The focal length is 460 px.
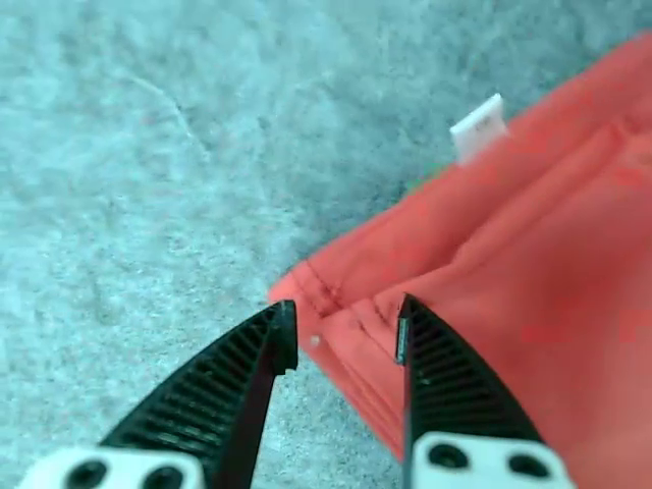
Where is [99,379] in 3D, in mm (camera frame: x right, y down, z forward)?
(-70, 46, 153)

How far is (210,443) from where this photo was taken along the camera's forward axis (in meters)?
0.080

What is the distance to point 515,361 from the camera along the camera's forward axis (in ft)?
0.453

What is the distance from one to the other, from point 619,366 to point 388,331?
0.069 m

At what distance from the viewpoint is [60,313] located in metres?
0.145

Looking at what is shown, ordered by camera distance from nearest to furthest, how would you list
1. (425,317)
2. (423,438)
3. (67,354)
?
1. (423,438)
2. (425,317)
3. (67,354)

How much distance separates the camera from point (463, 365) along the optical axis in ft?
0.325

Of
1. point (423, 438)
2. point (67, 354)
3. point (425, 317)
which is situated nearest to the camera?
point (423, 438)

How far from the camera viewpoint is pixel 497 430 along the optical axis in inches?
3.22

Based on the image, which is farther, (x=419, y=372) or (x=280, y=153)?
(x=280, y=153)

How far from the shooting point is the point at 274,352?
117mm

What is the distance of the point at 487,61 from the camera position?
12.4 centimetres

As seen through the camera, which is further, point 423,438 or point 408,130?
point 408,130

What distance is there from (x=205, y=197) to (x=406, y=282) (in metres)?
0.063

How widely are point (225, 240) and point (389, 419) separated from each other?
0.255 feet

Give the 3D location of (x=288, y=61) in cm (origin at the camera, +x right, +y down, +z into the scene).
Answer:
(-0.7, -4.7, 12.3)

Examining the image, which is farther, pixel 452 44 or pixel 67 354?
pixel 67 354

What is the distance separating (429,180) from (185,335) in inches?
3.51

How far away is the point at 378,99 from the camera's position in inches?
4.98

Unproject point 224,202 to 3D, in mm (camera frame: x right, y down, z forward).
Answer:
(-26, -11, 135)

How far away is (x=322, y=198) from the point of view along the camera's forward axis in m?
0.135

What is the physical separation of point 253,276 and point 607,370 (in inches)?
4.31
